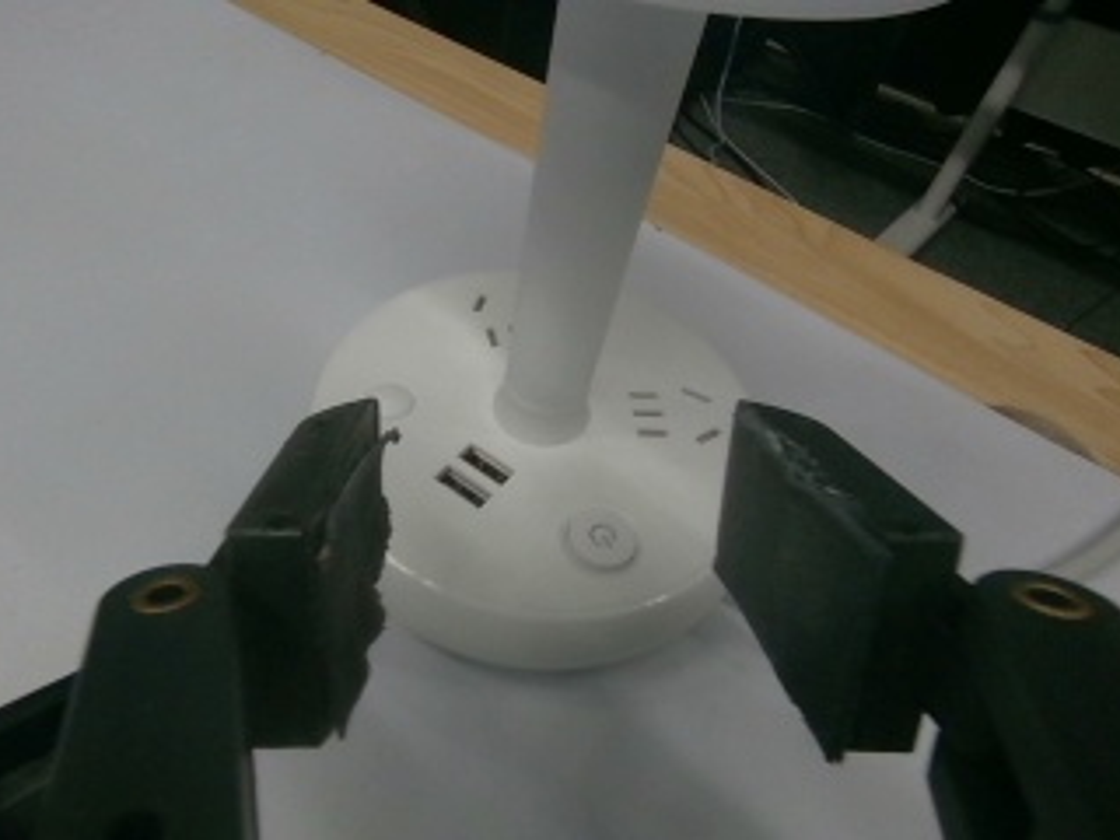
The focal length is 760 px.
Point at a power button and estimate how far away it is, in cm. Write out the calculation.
Location: (596, 537)
Opposite edges: (568, 540), (635, 540)
Apparent size = 635 - 568 = 67 px
Real size ≈ 1.5 cm
Depth = focal length × real size / apparent size = 760 × 1.5 / 67 = 17.0 cm
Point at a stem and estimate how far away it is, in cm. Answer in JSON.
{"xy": [589, 211], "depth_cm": 13.8}
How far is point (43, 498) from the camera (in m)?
0.197
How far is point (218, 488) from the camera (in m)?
0.204
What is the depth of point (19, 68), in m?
0.339
